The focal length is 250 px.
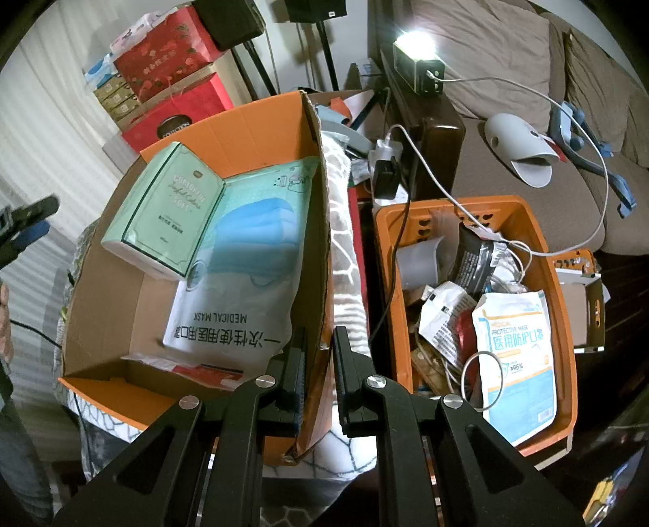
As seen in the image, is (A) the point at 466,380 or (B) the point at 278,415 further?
(A) the point at 466,380

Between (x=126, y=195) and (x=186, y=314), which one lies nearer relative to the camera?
(x=186, y=314)

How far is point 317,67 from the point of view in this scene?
786mm

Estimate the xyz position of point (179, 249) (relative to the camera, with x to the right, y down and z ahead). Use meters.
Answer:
(-0.134, -0.020, 0.214)

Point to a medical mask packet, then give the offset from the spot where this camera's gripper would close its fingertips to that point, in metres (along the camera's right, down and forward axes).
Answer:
(243, 260), offset (-0.066, -0.045, 0.084)

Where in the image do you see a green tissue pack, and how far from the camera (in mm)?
(162, 211), 196 mm

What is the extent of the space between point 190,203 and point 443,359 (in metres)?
0.31

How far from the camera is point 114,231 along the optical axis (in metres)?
0.17

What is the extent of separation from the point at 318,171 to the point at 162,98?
0.65 m

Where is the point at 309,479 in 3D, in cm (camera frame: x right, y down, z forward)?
(-0.7, 16.2, 14.3)

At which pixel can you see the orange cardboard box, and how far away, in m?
(243, 122), 0.236 m

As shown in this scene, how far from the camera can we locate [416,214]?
31.0 cm

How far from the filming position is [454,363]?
222 mm

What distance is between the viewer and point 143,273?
261 mm

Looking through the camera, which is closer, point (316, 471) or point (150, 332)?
point (316, 471)

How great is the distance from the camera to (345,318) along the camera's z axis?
0.652 feet

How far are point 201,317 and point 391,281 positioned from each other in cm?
20.2

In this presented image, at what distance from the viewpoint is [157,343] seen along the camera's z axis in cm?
21.6

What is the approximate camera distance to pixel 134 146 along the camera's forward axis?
0.53 meters

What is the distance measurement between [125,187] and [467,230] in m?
0.42
